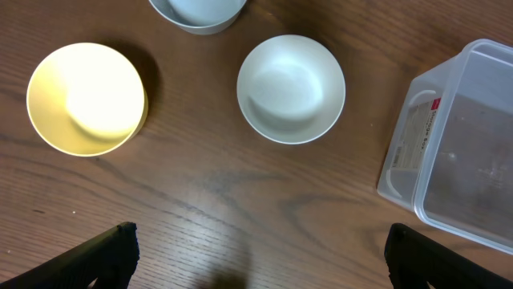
Projected onto the approach axis, the distance from the fingertips to the white bowl at (291, 83) comes to 0.257 m.
Projected onto the approach axis, the distance from the fingertips to the white cup at (203, 17) comes to 0.292 m.
Projected onto the approach axis, the distance from the fingertips to the yellow bowl at (86, 95) comes to 0.234 m.
The sideways correction needed to align the end effector with the white cup at (203, 17) is 0.068 m to the left.
Aligning the TCP with the yellow bowl at (86, 95) requires a shift to the left.
To bring the tool in line with the white bowl at (291, 83), nudge it right.
